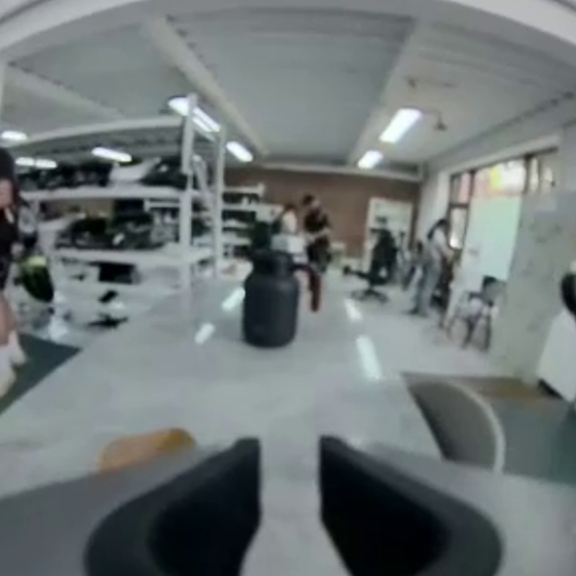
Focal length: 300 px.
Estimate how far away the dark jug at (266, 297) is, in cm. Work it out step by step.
Real size ≈ 11.8 cm
Endpoints: (245, 296), (298, 300)
Size in pixels = √((298 − 245)² + (300 − 296)²) = 53 px
Depth = focal length × real size ÷ size in pixels = 300 × 11.8 ÷ 53 = 66.8 cm
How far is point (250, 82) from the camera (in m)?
3.053
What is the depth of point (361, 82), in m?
2.830
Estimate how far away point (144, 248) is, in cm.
195.1
